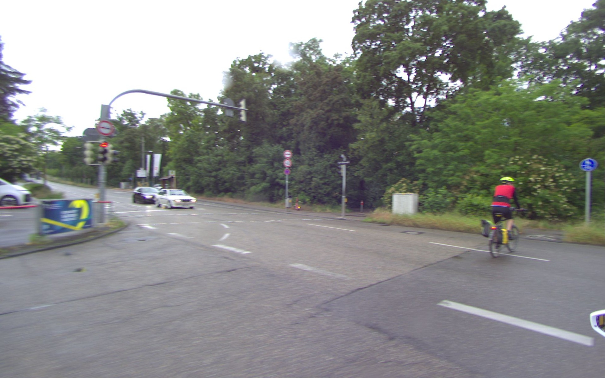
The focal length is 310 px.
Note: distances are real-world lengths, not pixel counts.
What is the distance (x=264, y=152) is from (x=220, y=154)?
10.4 metres

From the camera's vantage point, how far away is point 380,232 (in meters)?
10.8

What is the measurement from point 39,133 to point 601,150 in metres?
46.3

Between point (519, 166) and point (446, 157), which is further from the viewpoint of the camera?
point (446, 157)

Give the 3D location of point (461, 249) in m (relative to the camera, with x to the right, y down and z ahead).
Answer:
(4.00, 1.44, 7.90)

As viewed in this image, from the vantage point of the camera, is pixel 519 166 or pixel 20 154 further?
pixel 20 154

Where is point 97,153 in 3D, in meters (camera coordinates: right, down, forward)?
(-52.43, -9.14, 78.34)

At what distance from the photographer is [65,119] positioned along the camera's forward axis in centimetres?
3448

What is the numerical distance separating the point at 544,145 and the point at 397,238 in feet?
51.2

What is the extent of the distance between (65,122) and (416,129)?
3626 cm

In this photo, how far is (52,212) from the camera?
856cm

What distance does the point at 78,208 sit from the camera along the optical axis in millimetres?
9435

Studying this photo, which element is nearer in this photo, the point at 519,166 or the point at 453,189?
the point at 519,166

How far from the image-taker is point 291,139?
42.9 metres

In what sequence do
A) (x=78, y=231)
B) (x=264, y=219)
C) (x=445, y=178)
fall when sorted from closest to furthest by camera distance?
(x=78, y=231) < (x=264, y=219) < (x=445, y=178)

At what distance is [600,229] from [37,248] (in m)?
16.2

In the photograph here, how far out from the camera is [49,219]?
842 cm

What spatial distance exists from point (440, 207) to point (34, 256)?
1449 cm

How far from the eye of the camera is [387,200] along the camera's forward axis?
21494 mm

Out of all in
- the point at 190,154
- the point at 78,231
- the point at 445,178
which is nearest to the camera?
the point at 78,231

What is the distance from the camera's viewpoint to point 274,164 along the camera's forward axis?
30.5 m

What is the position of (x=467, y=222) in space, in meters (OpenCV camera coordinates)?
(6.59, 1.22, 12.60)

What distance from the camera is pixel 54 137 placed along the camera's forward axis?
104 ft
